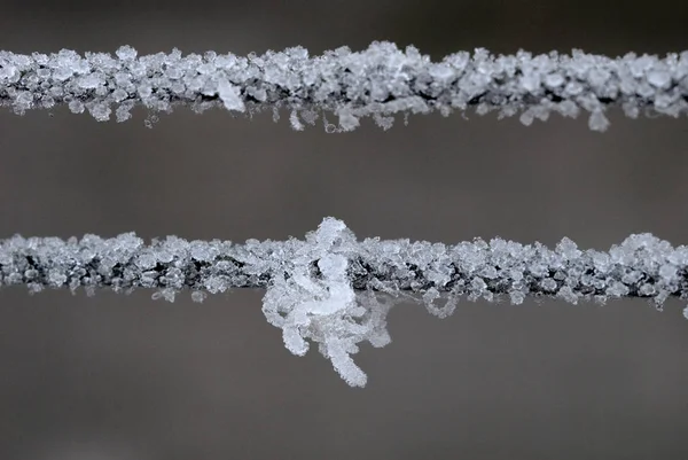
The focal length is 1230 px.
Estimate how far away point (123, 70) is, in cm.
14.5
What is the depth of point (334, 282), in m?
0.15
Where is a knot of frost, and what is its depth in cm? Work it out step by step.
Position in the image: (325, 302)
Opposite edges: (306, 235), (352, 386)
Span in pixels = √((352 − 306)² + (386 − 235)²) = 158 px
True span ≈ 2.0 cm
Distance = focal length × true span ÷ span in pixels = 1230 × 2.0 ÷ 158 = 15.6 cm
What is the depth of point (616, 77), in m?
0.13
